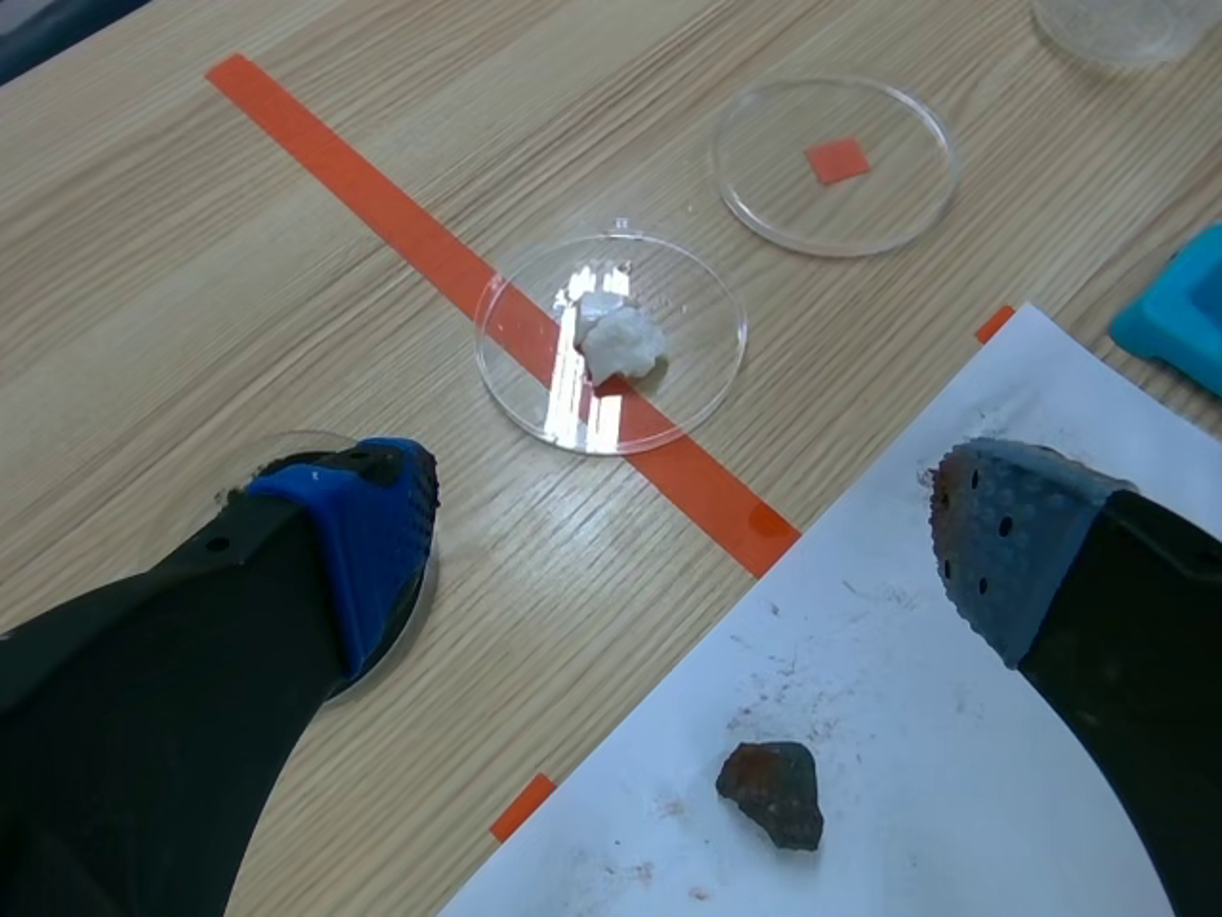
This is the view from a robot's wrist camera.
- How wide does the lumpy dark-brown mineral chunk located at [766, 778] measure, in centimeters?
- About 2.3 cm across.
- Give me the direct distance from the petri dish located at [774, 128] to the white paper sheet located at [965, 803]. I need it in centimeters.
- I get 24.8 cm.
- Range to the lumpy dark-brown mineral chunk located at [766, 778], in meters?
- The depth is 0.186 m.
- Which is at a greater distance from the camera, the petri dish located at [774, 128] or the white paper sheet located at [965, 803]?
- The petri dish is deeper.
